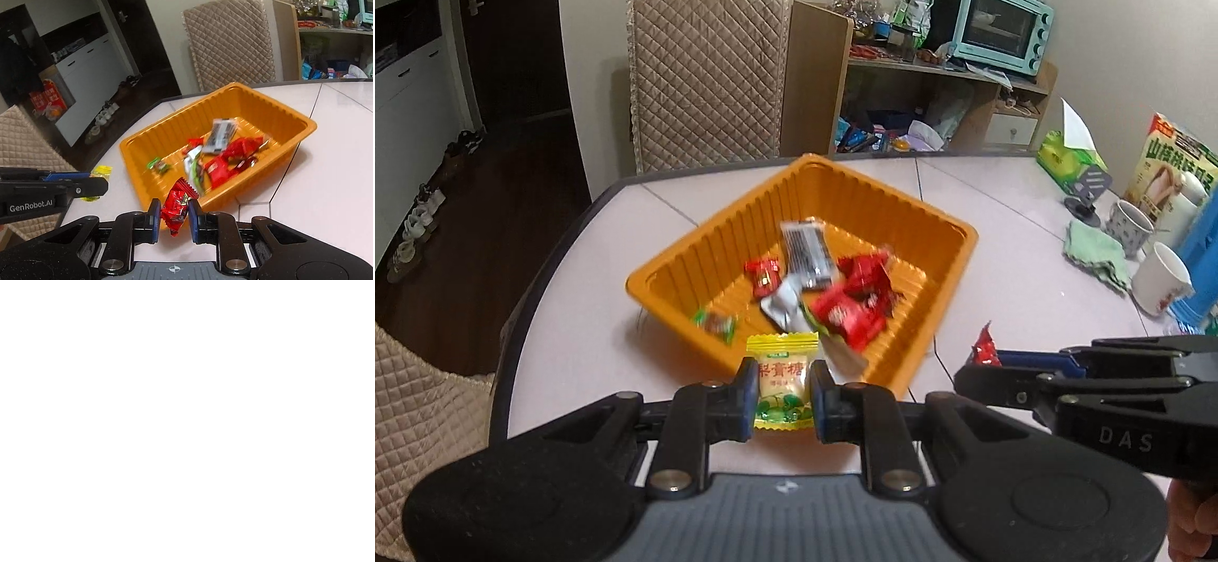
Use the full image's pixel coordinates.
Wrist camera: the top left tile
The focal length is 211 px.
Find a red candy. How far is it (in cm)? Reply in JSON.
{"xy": [175, 208], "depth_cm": 14.0}
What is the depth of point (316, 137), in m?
0.32
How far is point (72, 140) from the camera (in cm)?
205.2
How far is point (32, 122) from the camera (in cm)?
193.5
